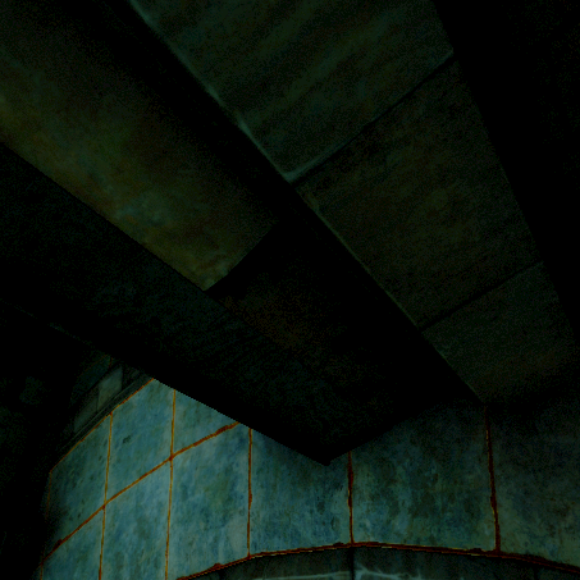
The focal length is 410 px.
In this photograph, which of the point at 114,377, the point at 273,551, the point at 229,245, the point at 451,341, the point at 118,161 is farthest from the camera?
the point at 114,377

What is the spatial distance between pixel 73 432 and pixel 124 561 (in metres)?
2.15

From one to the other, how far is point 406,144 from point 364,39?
0.28 metres

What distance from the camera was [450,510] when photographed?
2.01 m

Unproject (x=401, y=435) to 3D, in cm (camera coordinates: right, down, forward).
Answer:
(63, 83, 235)

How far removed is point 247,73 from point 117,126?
42cm

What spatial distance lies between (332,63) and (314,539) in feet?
7.83

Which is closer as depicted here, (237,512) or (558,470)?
(558,470)

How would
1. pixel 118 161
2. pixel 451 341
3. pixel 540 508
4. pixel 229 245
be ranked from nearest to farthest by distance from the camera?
pixel 118 161 < pixel 229 245 < pixel 451 341 < pixel 540 508

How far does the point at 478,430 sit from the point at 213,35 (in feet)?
6.92

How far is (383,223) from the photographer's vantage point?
122cm

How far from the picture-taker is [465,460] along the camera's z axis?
208cm

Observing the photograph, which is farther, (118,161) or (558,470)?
(558,470)

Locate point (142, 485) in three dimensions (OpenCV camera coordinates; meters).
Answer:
(-1.27, 1.69, 3.49)

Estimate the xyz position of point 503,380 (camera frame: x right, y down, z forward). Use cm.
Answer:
(98, 42, 192)

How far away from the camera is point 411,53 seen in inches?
36.5

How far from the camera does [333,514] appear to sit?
7.69 feet

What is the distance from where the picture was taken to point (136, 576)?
2.98m

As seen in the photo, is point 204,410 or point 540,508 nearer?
point 540,508

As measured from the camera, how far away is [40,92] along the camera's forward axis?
39.7 inches

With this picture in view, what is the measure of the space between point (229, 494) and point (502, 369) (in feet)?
6.63

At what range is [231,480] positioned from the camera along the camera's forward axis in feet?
9.61

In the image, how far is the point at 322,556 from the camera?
2.25 metres
